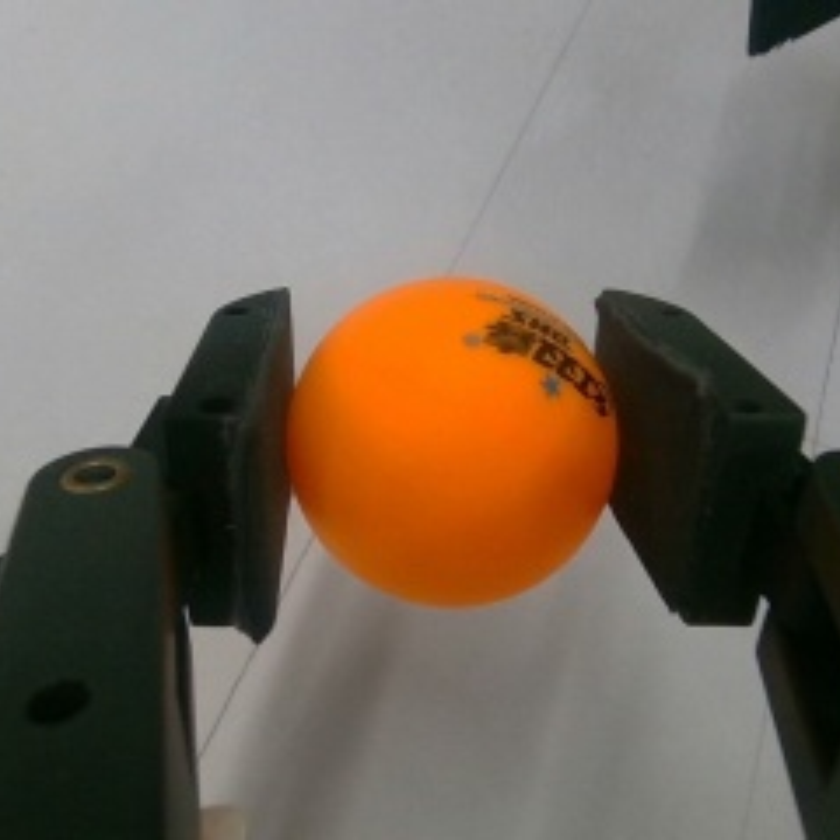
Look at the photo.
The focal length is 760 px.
The orange ball is approximately 39 millimeters in width.
